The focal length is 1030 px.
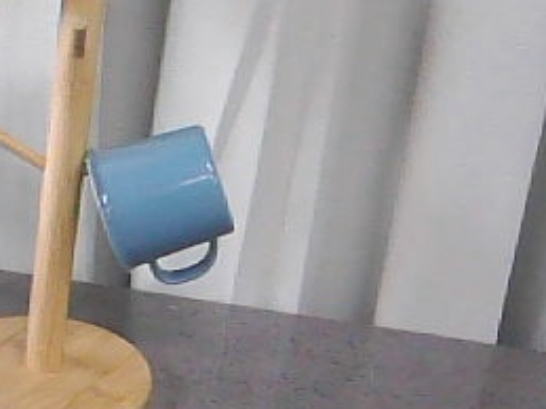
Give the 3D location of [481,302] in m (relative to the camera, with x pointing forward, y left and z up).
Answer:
(0.761, -0.155, -0.073)

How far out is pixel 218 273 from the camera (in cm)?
75.6

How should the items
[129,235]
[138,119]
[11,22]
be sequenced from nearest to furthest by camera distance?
[129,235], [11,22], [138,119]

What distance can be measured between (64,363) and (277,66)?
23.9 centimetres

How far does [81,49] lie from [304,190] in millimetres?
243

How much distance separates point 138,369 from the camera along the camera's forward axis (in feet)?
2.061

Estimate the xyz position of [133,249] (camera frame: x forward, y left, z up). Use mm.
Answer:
(564, 76, -25)

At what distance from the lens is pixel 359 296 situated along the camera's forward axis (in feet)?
2.559

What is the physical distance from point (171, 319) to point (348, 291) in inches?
5.53

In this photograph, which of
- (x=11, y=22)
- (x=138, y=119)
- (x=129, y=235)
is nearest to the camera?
(x=129, y=235)

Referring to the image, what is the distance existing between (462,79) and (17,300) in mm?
340

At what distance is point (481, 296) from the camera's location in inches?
29.86

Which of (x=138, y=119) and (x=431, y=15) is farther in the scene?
(x=138, y=119)

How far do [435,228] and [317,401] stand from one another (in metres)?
0.165

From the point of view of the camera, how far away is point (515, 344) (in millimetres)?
792

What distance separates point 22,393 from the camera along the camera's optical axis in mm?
586

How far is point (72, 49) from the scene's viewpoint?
543 mm

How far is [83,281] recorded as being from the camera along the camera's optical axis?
0.762m

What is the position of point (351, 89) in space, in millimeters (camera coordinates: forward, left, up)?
(719, -54, 80)

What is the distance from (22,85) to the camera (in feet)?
2.324

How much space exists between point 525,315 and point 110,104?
350 millimetres

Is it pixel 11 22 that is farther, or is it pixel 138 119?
pixel 138 119

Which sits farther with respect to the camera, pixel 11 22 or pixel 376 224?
pixel 376 224
